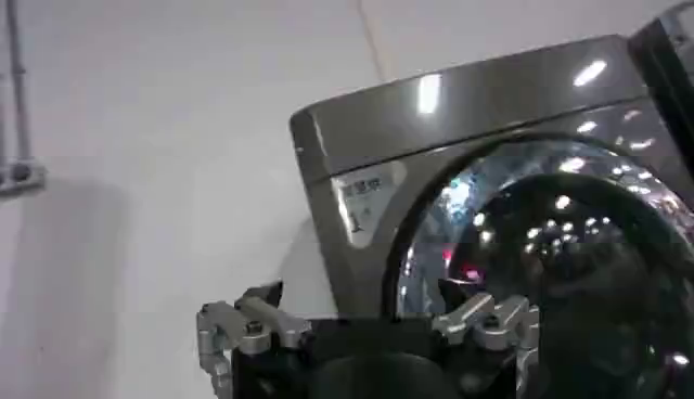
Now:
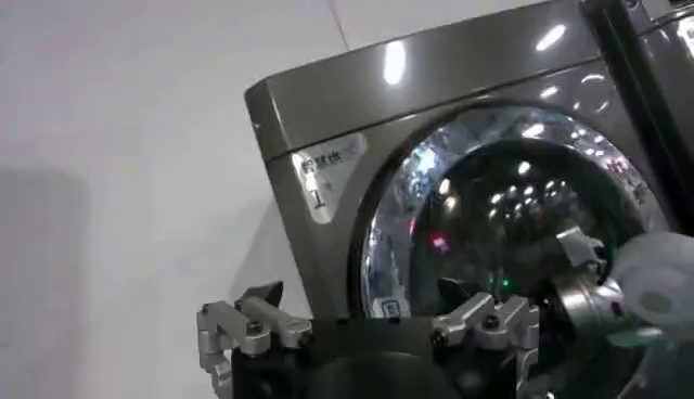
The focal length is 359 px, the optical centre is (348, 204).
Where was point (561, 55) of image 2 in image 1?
[602, 92]
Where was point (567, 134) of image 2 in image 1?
[610, 170]
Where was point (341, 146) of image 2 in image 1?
[380, 173]
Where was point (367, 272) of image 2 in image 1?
[402, 301]
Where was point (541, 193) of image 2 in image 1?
[581, 230]
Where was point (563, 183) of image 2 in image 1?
[605, 220]
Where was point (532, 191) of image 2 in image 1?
[572, 227]
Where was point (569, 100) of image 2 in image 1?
[612, 135]
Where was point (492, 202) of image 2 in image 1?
[529, 237]
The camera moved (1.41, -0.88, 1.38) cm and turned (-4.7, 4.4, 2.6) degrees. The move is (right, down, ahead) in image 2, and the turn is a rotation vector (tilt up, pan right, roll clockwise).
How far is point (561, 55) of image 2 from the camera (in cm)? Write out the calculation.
In image 1: (602, 92)
Lens distortion: small
Without the rotation = (602, 92) rotated by (4.7, -4.4, -2.6) degrees = (564, 55)
Disparity in x = 564 − 561 = 3 px, too small to triangulate
Depth by eye ≈ 66.0 cm
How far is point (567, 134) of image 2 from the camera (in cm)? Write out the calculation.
In image 1: (610, 170)
Lens distortion: small
Without the rotation = (610, 170) rotated by (4.7, -4.4, -2.6) degrees = (570, 132)
Disparity in x = 570 − 567 = 3 px, too small to triangulate
Depth by eye ≈ 59.0 cm
